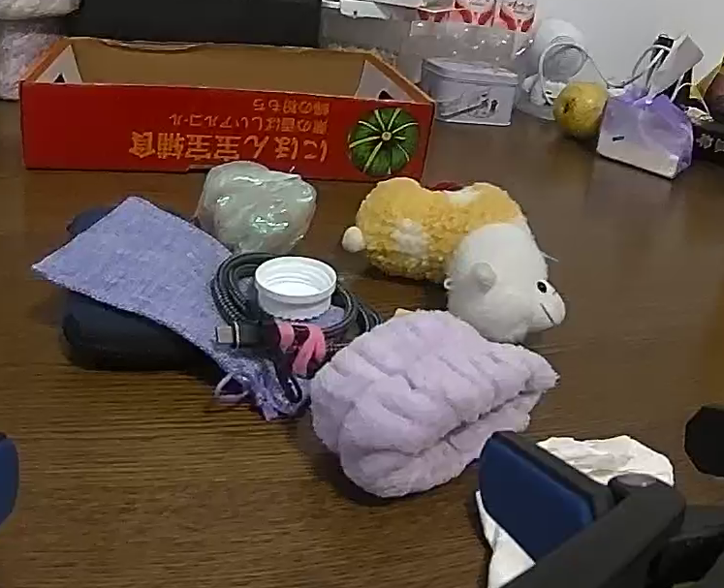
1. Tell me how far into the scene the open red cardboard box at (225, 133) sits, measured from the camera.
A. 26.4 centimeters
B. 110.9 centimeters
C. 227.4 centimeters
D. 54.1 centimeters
D
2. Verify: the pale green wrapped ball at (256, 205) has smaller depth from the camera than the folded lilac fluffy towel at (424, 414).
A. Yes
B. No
B
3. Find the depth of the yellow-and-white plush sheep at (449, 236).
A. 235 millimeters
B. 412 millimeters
B
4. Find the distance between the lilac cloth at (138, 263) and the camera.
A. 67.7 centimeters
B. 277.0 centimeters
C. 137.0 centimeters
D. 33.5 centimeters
D
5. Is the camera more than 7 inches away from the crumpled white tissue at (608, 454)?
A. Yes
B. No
A
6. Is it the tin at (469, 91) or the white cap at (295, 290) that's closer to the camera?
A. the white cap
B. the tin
A
